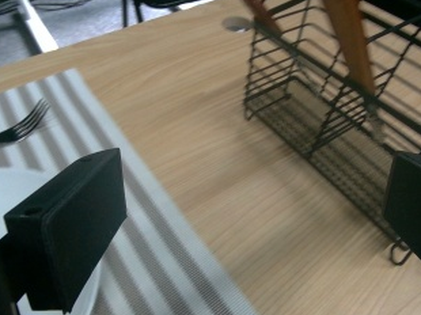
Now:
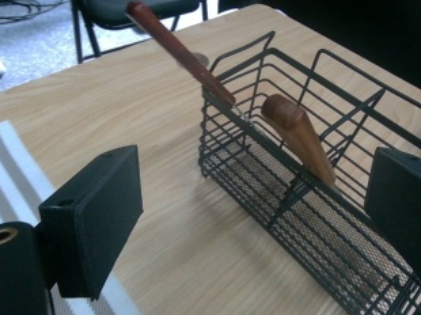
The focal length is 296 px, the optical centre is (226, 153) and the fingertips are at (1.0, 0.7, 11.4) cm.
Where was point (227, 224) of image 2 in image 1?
[268, 160]
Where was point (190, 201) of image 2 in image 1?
[234, 139]
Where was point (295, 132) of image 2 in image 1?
[344, 1]
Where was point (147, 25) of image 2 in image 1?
out of view
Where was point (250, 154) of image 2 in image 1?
[294, 100]
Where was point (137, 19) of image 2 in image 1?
out of view
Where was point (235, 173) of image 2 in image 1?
[279, 115]
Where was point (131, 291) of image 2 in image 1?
[179, 205]
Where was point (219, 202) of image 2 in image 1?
[261, 142]
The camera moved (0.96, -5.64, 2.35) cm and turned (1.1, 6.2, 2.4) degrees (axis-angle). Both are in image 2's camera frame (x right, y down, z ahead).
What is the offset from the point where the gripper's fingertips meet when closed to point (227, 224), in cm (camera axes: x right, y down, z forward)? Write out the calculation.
Match in image 1: (268, 160)
Lens distortion: small
Without the rotation = (268, 160) rotated by (-1.1, -6.2, -2.4) degrees = (236, 165)
Parallax in y = 165 − 224 = -59 px
Pixels from centre = 165 − 153 = 12 px
Depth = (focal length × move down − pixels from centre × move ahead) / parallax = (296 × (-5.64) − 12 × 2.35) / (-59) = (-1669.44 − 28.2) / (-59) = -1697.64 / (-59) = 28.8 cm
Right of the camera = (x − centre x) × depth / focal length = (227 − 226) × 28.8 / 296 = 0.1 cm
Down from the camera = (y − centre y) × depth / focal length = (224 − 153) × 28.8 / 296 = 6.9 cm
Offset = (right, down, depth) − fingertips = (0.1, 6.9, 28.8) − (1.0, 0.7, 11.4) = (-0.9, 6.2, 17.4) cm
Is that point where the fingertips would close? no
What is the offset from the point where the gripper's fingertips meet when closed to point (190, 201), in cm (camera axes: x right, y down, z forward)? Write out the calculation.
Match in image 1: (234, 139)
Lens distortion: small
Without the rotation = (234, 139) rotated by (-1.1, -6.2, -2.4) degrees = (201, 145)
Parallax in y = 145 − 201 = -56 px
Pixels from centre = 145 − 153 = -8 px
Depth = (focal length × move down − pixels from centre × move ahead) / parallax = (296 × (-5.64) − (-8) × 2.35) / (-56) = (-1669.44 − (-18.8)) / (-56) = -1650.64 / (-56) = 29.5 cm
Right of the camera = (x − centre x) × depth / focal length = (190 − 226) × 29.5 / 296 = -3.6 cm
Down from the camera = (y − centre y) × depth / focal length = (201 − 153) × 29.5 / 296 = 4.8 cm
Offset = (right, down, depth) − fingertips = (-3.6, 4.8, 29.5) − (1.0, 0.7, 11.4) = (-4.6, 4.1, 18.1) cm
Is that point where the fingertips would close? no
